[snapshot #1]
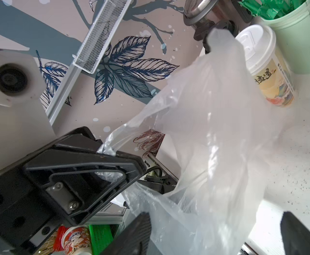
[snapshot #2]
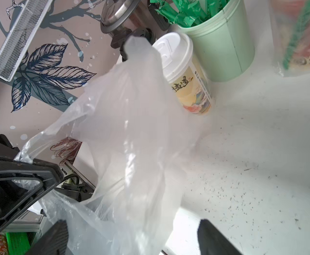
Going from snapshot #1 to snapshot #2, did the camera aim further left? no
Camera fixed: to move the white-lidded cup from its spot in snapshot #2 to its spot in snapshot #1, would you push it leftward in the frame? no
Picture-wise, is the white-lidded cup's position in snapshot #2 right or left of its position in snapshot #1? left
